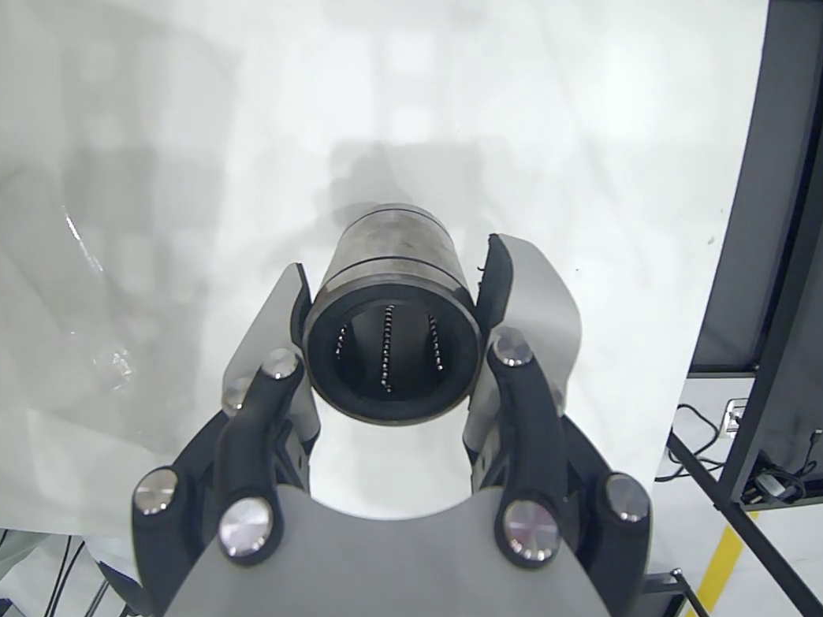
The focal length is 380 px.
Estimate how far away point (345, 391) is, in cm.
10.5
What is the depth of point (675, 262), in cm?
19.0
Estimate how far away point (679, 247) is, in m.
0.19
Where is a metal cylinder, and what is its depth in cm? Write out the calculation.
Position in the image: (391, 345)
Edges: (304, 336), (471, 297)
Apparent span = √((471 − 304)² + (336 − 297)²) = 171 px
Actual span ≈ 4.6 cm
Distance from the camera = focal length × actual span ÷ apparent span = 380 × 4.6 ÷ 171 = 10.2 cm
